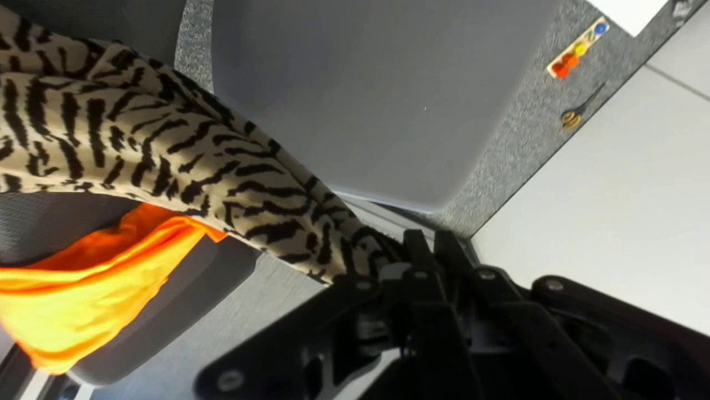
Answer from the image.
What depth does the camera see the spot at pixel (597, 49) at? Roughly is fine. Reply in plain English. Its depth is about 62 inches.
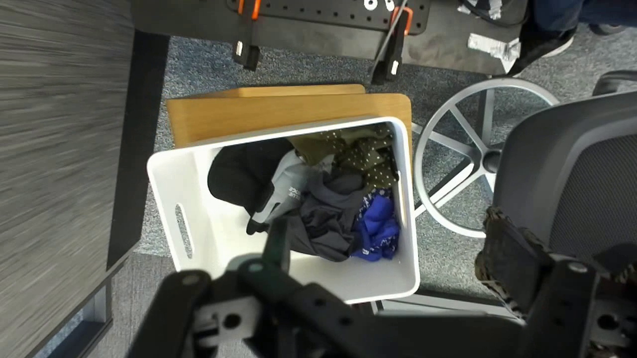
What depth does the camera see the spot at pixel (130, 129) at? Roughly is fine. Reply in plain English. Its depth is about 46 inches.
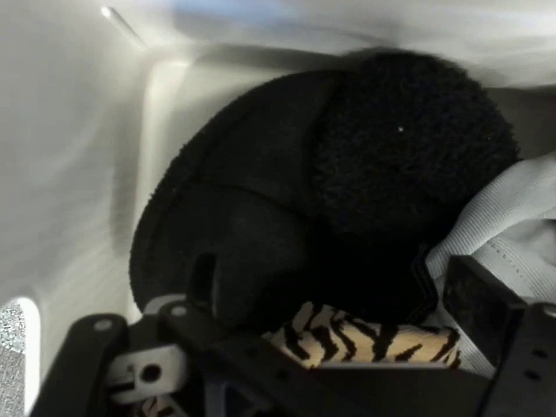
What depth does the camera see the spot at pixel (69, 366) at? Roughly is fine. Reply in plain English. Its depth is about 4 inches.
